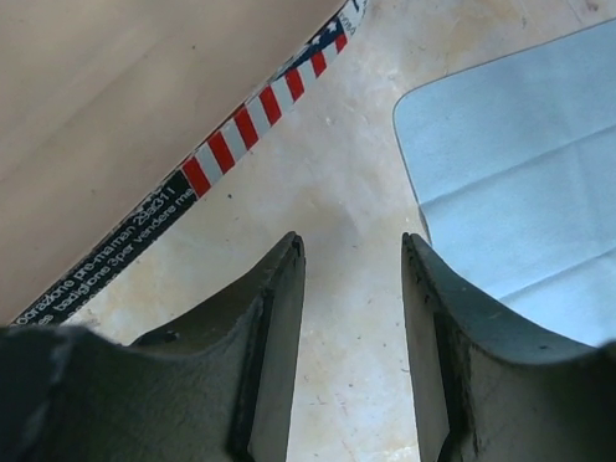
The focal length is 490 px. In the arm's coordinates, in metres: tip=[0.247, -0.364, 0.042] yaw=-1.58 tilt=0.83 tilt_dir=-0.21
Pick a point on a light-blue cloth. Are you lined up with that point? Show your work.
Light-blue cloth: pixel (565, 162)
Where the gripper would land if lowered vertically: (339, 233)
Offset right in the picture ≈ 0.092 m
Offset up in the picture ≈ 0.025 m
Picture right, in the arm's axes = (cos(yaw), sin(yaw)) = (cos(-1.58), sin(-1.58)) = (-0.009, -1.000)
Picture up, in the arm's axes = (-sin(yaw), cos(yaw)) = (1.000, -0.009)
Move = offset right · picture right + offset up · picture up = 0.092 · (-0.009, -1.000) + 0.025 · (1.000, -0.009) = (0.024, -0.092) m
Target = tip + move = (0.247, -0.364) + (0.024, -0.092) = (0.271, -0.456) m
Distance to move = √(0.024² + (-0.092)²) = 0.095 m
Lined up (within 0.02 m)? 0.095 ≥ 0.02, so no
